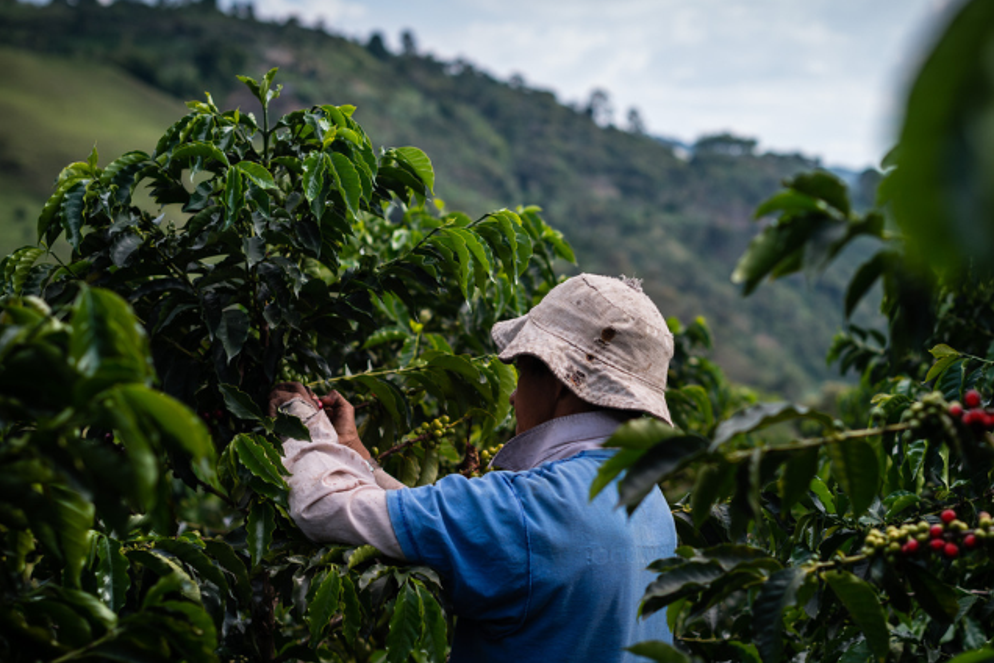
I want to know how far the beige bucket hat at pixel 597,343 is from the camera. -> Estimated at 174 centimeters.
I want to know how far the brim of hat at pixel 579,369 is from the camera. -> I'd estimate 172 centimeters.
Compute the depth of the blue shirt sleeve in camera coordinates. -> That's 157 centimeters.
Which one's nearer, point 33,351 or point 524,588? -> Should be point 33,351.
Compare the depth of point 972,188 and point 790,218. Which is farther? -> Point 790,218 lies farther out.
